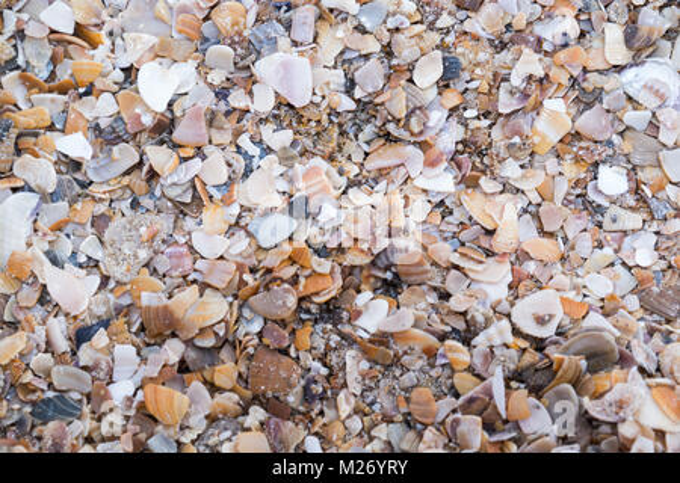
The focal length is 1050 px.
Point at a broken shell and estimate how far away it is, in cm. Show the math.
Location: (593, 349)
Edge pixels: (564, 343), (617, 355)
Size in pixels = √((617 − 564)² + (355 − 343)²) = 54 px
Actual size ≈ 2.0 cm
Distance = focal length × actual size ÷ size in pixels = 1050 × 2.0 ÷ 54 = 38.9 cm
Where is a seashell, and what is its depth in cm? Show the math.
Location: (615, 403)
Edge pixels: (588, 412), (644, 396)
Size in pixels = √((644 − 588)² + (412 − 396)²) = 58 px
Actual size ≈ 2.0 cm
Distance = focal length × actual size ÷ size in pixels = 1050 × 2.0 ÷ 58 = 36.2 cm
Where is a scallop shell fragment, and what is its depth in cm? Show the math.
Location: (538, 313)
Edge pixels: (516, 325), (559, 302)
Size in pixels = √((559 − 516)² + (325 − 302)²) = 49 px
Actual size ≈ 1.8 cm
Distance = focal length × actual size ÷ size in pixels = 1050 × 1.8 ÷ 49 = 38.6 cm
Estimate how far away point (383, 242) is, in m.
0.39
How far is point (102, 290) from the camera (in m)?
0.39
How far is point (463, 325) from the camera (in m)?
0.39
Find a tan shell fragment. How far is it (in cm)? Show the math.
Location: (272, 373)
Edge pixels: (250, 367), (298, 378)
Size in pixels = √((298 − 250)² + (378 − 367)²) = 49 px
Actual size ≈ 1.8 cm
Distance = focal length × actual size ÷ size in pixels = 1050 × 1.8 ÷ 49 = 38.6 cm
